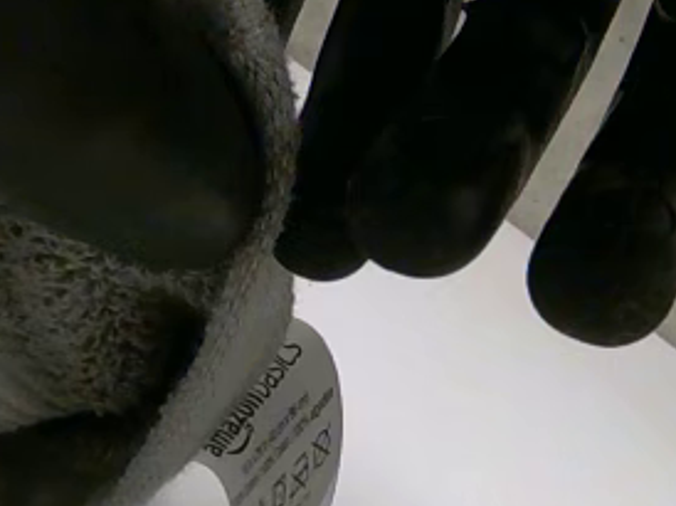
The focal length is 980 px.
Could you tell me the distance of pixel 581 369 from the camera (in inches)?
21.53

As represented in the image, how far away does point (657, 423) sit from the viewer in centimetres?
53.6

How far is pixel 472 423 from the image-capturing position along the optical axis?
0.419 metres

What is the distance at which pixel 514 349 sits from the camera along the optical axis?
1.699 ft

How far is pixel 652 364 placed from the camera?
0.616m

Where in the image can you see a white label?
(280, 482)

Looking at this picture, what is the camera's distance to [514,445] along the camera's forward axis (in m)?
0.422
